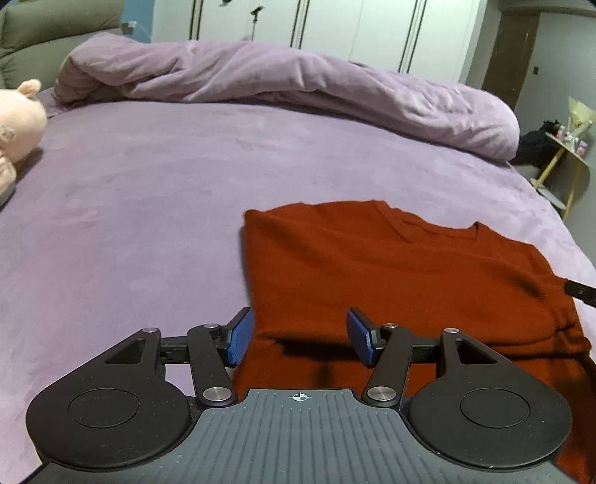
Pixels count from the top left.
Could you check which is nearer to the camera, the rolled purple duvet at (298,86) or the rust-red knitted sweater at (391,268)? the rust-red knitted sweater
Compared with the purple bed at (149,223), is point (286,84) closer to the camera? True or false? false
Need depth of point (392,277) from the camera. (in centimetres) 25.1 centimetres
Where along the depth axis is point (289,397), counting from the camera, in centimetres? 6.1 centimetres
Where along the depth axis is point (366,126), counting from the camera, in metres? 0.682 metres
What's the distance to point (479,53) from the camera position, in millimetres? 2438 millimetres
